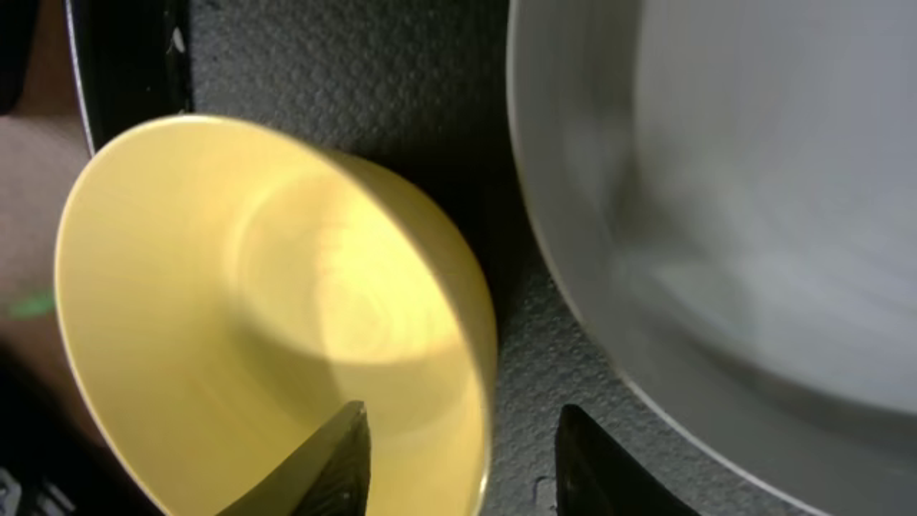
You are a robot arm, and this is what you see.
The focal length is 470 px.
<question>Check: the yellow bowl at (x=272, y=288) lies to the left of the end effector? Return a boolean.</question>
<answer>true</answer>
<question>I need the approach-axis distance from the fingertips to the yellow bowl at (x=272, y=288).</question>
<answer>~6.3 cm</answer>
